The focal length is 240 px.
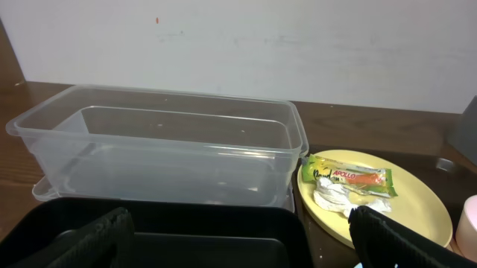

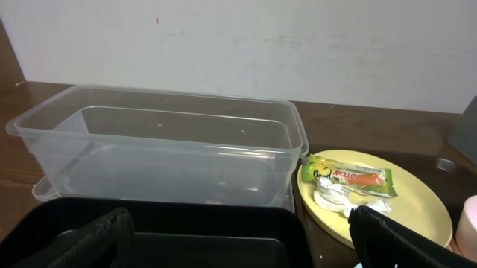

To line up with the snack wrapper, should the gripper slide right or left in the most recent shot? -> Right.
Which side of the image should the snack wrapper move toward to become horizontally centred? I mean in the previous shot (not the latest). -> Left.
